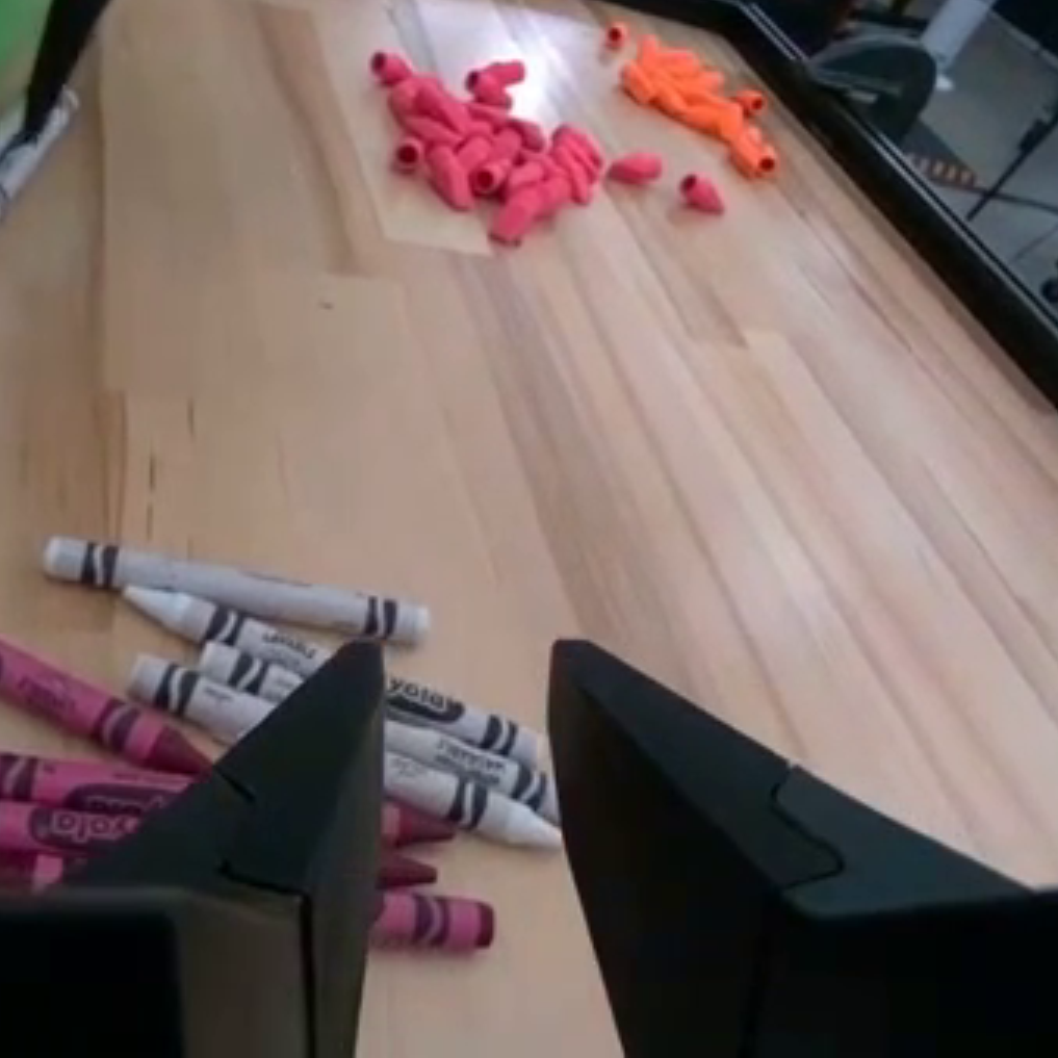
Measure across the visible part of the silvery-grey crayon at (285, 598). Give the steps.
Physical size ≈ 8.1 cm
Opposite edges: (44, 553), (424, 625)
Apparent size = √((424 - 44)² + (625 - 553)²) = 387 px
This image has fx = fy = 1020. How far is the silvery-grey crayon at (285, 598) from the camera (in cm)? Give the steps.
Distance = focal length × physical size / apparent size = 1020 × 8.1 / 387 = 21.3 cm
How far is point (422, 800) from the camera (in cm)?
19.3
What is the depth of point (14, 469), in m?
0.223
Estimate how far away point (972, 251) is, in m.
0.463
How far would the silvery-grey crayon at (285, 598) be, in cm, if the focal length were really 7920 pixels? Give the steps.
Distance = focal length × physical size / apparent size = 7920 × 8.1 / 387 = 165.8 cm
